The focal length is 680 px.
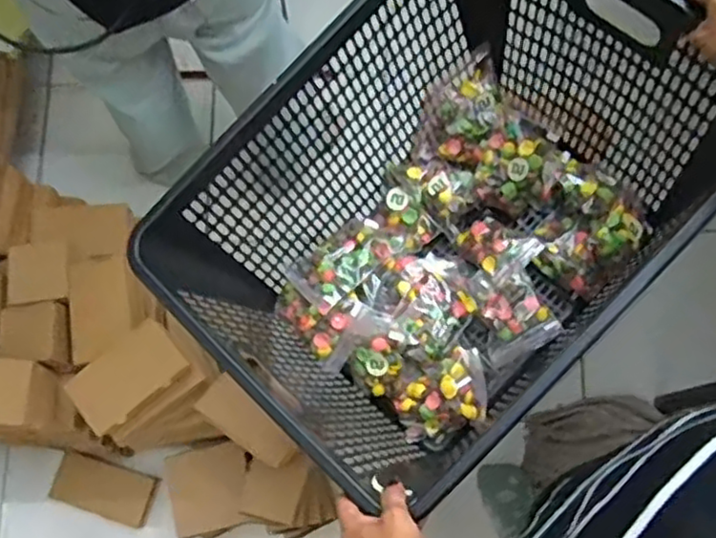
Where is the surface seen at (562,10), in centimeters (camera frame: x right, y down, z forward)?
(23.1, -28.6, 78.4)

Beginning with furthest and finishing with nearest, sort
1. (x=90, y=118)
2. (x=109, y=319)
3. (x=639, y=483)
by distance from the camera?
(x=90, y=118) → (x=109, y=319) → (x=639, y=483)

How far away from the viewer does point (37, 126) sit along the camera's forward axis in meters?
1.523

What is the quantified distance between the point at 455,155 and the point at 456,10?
7.32 inches

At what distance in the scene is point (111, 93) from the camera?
43.95 inches

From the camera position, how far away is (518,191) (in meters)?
0.924

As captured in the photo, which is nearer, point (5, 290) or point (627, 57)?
point (627, 57)

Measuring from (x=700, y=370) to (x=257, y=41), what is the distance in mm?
966

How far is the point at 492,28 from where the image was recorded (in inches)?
34.78

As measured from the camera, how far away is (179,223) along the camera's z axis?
29.48 inches

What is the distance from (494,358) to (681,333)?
541 mm

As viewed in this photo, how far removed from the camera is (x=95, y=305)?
3.997 ft

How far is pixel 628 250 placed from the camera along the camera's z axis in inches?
32.79

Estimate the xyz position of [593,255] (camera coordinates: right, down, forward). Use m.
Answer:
(0.297, -0.015, 0.849)

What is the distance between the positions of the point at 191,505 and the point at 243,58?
0.794 meters

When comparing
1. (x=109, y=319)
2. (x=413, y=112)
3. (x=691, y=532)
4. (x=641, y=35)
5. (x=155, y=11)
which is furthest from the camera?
(x=109, y=319)

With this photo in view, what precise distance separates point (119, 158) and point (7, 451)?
0.693m

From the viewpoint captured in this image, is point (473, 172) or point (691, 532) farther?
point (473, 172)

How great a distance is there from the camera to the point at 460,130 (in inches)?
36.35

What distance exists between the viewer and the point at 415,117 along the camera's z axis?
3.024 feet

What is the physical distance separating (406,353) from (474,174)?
270 mm

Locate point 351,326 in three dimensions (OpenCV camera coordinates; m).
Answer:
(-0.006, 0.076, 0.883)

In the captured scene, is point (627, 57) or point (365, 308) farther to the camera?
point (365, 308)
